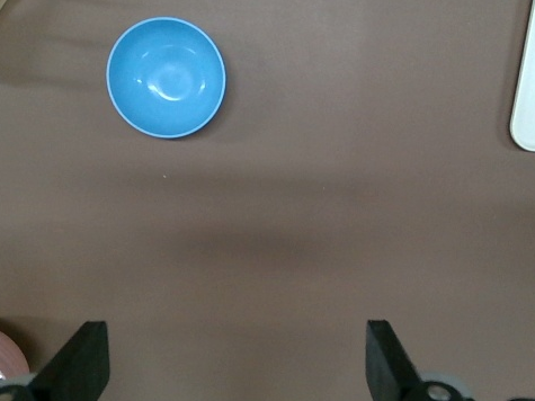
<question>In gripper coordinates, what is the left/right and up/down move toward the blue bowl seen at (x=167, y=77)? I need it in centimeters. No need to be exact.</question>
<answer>11 centimeters left / 14 centimeters up</answer>
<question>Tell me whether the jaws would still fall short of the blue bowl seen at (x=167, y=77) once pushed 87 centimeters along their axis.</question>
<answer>no</answer>
